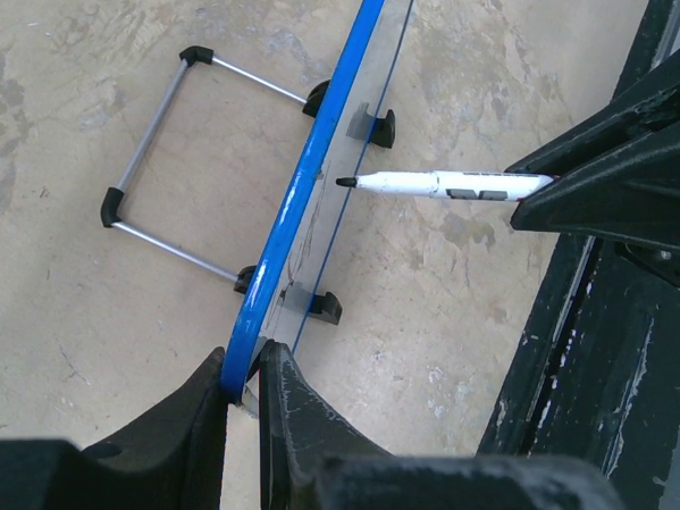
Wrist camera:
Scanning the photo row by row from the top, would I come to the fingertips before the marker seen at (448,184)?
No.
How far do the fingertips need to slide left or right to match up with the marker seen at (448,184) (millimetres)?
In the left-right direction, the marker seen at (448,184) is displaced from the claw by 69 mm right.
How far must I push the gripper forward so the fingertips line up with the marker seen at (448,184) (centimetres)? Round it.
Depth-wise, along the approach, the marker seen at (448,184) lies in front of the fingers by 6 cm.
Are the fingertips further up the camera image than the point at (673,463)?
Yes.
